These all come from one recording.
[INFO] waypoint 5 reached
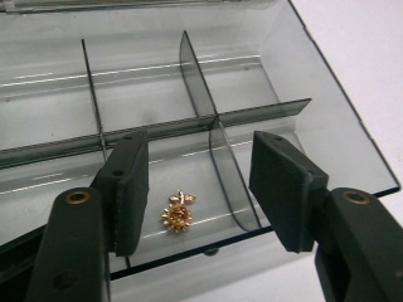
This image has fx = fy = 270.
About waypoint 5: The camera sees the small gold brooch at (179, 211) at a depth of 0.138 metres.
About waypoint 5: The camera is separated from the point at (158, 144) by 0.152 metres.
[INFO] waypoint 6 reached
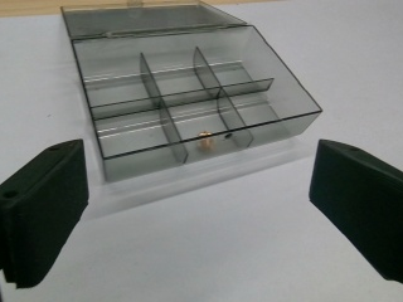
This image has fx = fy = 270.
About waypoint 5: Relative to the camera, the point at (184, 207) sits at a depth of 0.140 metres.
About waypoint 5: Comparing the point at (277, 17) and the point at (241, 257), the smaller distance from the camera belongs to the point at (241, 257).
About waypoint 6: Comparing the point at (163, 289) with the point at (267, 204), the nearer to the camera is the point at (163, 289).
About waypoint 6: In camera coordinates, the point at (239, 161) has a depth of 0.243 metres.
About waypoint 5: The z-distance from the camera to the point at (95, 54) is 0.163 metres.
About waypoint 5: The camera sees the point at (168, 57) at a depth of 0.177 metres.
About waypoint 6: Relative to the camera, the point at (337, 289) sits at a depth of 0.200 metres.
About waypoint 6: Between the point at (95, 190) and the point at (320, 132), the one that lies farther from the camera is the point at (320, 132).
